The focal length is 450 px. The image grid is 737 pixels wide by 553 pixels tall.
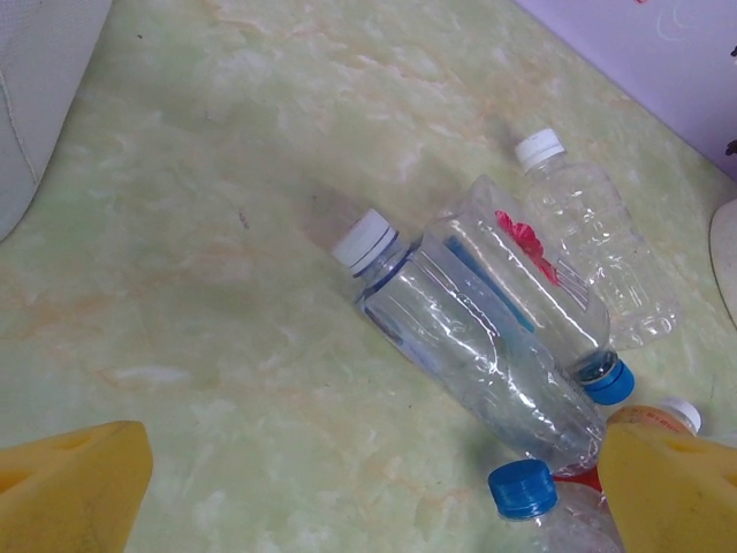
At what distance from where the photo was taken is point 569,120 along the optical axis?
42.5 cm

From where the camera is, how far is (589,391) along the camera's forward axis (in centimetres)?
28.5

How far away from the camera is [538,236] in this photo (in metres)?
0.326

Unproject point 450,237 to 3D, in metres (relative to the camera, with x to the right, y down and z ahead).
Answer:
(0.046, -0.021, 0.253)

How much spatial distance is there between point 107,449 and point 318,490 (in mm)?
153

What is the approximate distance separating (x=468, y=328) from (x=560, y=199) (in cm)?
14.6

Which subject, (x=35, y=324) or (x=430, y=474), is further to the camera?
(x=430, y=474)

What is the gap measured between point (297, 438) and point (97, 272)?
4.64 inches

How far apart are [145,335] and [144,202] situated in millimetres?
65

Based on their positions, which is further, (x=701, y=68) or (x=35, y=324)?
(x=701, y=68)

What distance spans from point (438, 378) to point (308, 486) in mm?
83

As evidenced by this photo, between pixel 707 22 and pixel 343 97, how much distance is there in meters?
0.420

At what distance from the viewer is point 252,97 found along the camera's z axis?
0.863 ft

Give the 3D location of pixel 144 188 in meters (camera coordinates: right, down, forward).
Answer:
(-0.108, -0.042, 0.217)

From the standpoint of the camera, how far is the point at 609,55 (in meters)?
0.503

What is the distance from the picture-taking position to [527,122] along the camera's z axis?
390 mm

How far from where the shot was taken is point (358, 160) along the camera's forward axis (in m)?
0.286

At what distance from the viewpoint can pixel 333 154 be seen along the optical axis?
10.96 inches

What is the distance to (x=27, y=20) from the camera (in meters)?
0.145

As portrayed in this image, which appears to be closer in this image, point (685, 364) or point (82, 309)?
point (82, 309)

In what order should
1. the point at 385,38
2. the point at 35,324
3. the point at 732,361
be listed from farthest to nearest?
the point at 732,361
the point at 385,38
the point at 35,324

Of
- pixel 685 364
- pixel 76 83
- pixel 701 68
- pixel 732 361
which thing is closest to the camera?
pixel 76 83

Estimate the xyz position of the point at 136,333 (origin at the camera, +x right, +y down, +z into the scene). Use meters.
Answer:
(-0.102, 0.025, 0.197)
